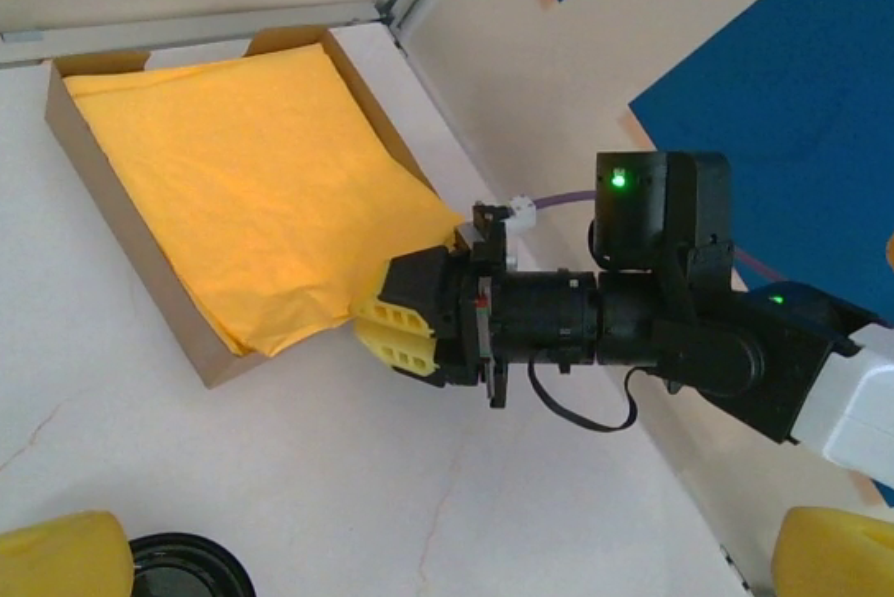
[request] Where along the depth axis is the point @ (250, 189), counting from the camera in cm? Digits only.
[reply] 42.7
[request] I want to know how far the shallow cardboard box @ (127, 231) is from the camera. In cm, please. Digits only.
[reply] 39.1
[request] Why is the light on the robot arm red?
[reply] The lit indicator on the arm is actually green, not red.
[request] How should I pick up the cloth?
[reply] Pinch it gently by an edge or corner and lift it slowly so it doesn't snag on the box.
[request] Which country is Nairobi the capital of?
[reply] Nairobi is the capital of Kenya.
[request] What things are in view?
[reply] A cardboard box, yellow-orange cloth, a black and white robot arm, a round black object and a blue panel.
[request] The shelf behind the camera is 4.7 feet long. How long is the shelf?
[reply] The shelf is 4.7 feet long.
